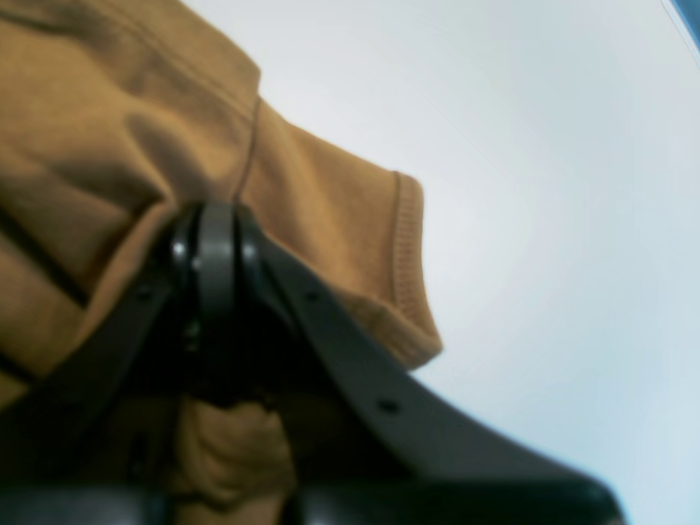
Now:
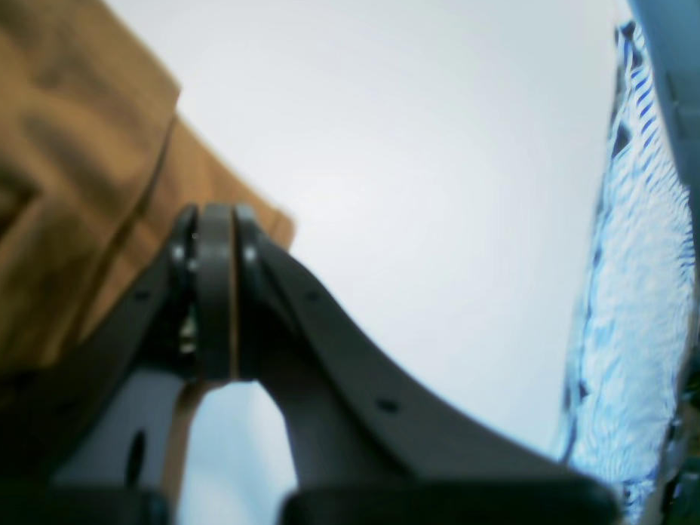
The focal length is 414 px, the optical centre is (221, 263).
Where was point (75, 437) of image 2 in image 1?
on the gripper
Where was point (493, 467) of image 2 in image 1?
on the gripper
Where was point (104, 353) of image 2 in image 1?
on the gripper
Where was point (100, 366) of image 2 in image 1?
on the gripper
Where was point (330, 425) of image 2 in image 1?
on the gripper
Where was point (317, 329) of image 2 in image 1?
on the gripper
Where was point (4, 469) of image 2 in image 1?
on the gripper
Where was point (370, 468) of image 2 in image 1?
on the gripper
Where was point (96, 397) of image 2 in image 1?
on the gripper
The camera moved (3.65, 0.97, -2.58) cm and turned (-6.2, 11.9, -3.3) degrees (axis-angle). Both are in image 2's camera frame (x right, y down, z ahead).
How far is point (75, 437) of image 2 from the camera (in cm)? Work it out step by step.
Match in image 1: it moves with the camera, so can't triangulate
Depth ≈ 5.2 cm
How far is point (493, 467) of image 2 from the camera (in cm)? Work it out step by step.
Match in image 1: it moves with the camera, so can't triangulate
Depth ≈ 4.9 cm
